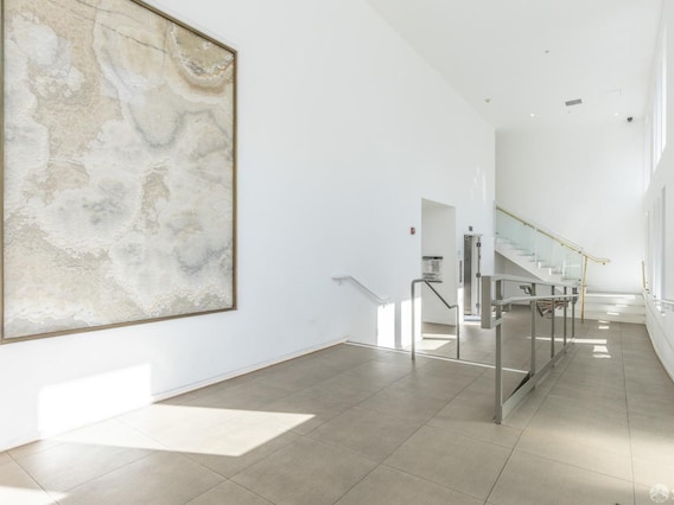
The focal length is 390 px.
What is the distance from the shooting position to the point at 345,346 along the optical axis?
17.0 feet

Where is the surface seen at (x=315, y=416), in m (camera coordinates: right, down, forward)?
(-0.17, 1.25, 3.01)

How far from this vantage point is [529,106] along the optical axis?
393 inches

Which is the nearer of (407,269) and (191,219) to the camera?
(191,219)

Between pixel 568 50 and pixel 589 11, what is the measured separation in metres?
1.19

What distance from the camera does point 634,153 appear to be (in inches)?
421

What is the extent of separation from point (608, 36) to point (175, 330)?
815cm

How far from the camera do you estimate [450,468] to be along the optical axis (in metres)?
2.27

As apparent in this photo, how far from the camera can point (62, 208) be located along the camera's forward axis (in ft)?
9.10

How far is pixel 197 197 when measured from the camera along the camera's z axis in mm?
3617

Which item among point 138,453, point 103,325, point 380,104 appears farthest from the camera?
point 380,104

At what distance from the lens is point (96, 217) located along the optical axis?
2.95 meters

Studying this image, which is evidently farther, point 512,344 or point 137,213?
point 512,344

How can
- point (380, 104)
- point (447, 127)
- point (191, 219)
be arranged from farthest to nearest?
1. point (447, 127)
2. point (380, 104)
3. point (191, 219)

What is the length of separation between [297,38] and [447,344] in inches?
212

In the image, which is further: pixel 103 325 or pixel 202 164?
pixel 202 164

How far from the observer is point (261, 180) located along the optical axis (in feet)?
13.9

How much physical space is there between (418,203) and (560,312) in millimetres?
5771

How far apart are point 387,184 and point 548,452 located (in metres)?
4.70

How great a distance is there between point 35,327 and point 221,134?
7.12ft

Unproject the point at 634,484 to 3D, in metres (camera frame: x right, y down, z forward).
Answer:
(1.64, 1.28, 2.12)

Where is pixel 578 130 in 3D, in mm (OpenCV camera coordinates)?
(7155, -3605, 11436)

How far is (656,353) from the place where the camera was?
224 inches
